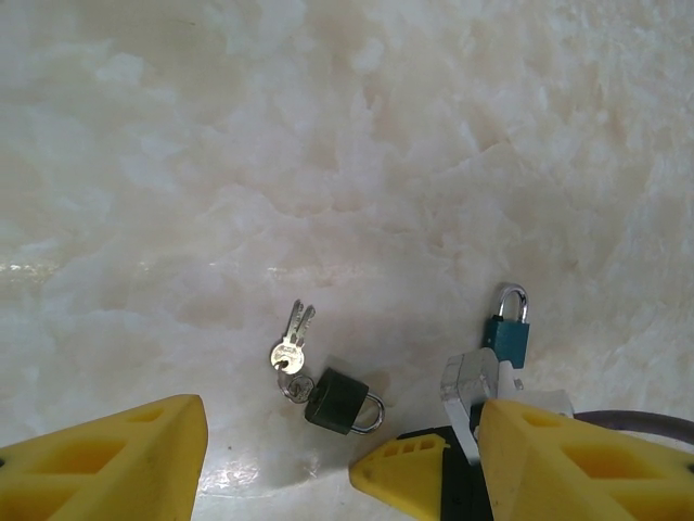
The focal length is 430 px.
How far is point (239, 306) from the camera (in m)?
0.226
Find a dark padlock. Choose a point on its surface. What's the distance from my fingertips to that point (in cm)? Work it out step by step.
Where the fingertips would meet: at (343, 419), depth ≈ 9.4 cm
Dark padlock: at (338, 395), depth ≈ 24.3 cm
Ahead = object depth - fingertip depth = 24.3 - 9.4 = 14.9 cm
Right of the fingertips ≈ -0.1 cm
Down from the fingertips ≈ 4.1 cm
Distance = sqrt(ahead^2 + right^2 + down^2) = sqrt(14.9^2 + (-0.1)^2 + 4.1^2) = 15.5 cm
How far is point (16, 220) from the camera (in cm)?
17.7
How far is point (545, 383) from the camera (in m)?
0.356
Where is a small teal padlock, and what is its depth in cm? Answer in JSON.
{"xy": [504, 335], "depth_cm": 30.8}
